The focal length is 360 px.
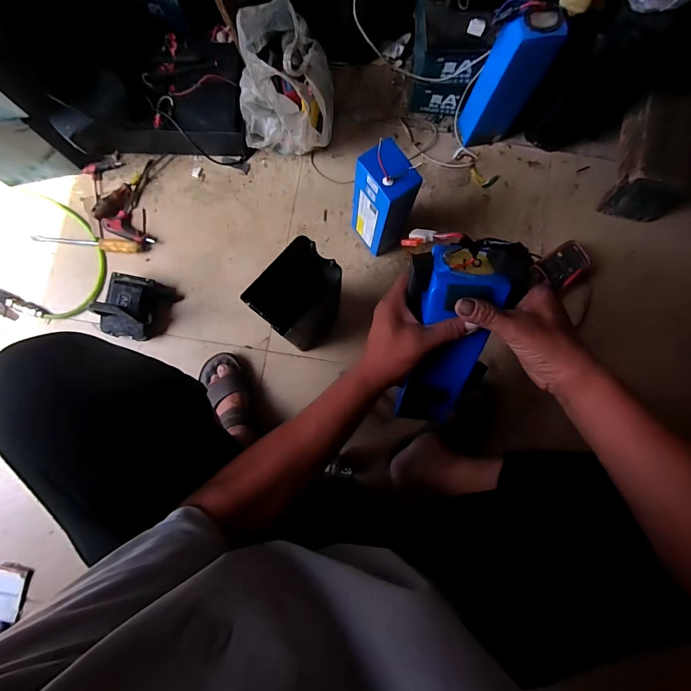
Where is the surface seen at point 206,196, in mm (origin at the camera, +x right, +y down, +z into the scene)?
(-334, -357, 859)

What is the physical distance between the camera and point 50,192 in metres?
0.824

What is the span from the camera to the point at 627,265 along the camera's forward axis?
863 mm

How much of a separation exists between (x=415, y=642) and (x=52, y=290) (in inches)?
38.73

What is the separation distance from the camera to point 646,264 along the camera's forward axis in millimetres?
842

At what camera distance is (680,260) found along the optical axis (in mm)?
811

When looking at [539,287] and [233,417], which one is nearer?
[539,287]

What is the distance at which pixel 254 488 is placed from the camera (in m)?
0.352

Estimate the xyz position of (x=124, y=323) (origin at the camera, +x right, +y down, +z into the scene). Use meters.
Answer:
(-0.470, -0.046, 0.760)

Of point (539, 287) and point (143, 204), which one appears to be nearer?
point (539, 287)

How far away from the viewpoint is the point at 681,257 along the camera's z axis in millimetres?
812

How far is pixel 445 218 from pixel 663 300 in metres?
0.531

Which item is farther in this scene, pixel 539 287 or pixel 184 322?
pixel 184 322

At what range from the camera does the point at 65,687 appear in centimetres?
16.3

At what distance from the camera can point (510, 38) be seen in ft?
2.124

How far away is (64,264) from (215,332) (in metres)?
0.381

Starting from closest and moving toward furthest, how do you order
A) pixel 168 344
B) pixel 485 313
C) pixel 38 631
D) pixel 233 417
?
pixel 38 631 → pixel 485 313 → pixel 233 417 → pixel 168 344

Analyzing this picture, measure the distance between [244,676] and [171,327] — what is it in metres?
0.744

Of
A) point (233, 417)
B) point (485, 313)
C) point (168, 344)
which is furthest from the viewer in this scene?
point (168, 344)

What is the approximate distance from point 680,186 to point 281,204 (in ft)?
2.888

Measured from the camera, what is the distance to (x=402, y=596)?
228 millimetres

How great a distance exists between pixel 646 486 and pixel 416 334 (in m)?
0.233

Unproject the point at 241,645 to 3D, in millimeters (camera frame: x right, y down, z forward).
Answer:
(-60, 173, 207)
